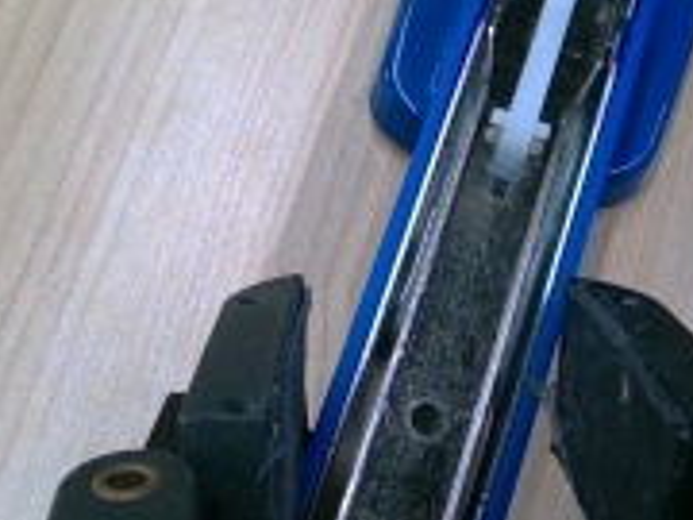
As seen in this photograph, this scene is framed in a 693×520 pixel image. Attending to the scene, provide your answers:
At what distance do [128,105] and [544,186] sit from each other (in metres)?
0.08

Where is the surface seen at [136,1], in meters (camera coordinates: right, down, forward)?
(-0.039, -0.047, 0.158)

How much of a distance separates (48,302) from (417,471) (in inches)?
2.94

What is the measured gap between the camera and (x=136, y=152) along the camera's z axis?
148mm

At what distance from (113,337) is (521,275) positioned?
7.0 centimetres

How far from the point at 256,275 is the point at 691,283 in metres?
0.07

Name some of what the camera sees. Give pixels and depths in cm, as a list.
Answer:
- stapler [460,433]: 9.7 cm

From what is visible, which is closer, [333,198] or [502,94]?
[502,94]

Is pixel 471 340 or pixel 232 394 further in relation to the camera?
pixel 471 340

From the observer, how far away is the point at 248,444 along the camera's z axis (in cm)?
7.3

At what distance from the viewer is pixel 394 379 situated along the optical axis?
0.10m

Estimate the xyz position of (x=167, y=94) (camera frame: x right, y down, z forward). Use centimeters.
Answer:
(-3.2, -2.9, 15.2)

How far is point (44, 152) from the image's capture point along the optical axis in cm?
14.8

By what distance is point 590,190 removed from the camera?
103mm

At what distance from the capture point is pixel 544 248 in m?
0.10

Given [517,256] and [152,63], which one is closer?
[517,256]

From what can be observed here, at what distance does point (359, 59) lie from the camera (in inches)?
6.10

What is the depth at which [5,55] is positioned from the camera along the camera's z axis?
0.507ft
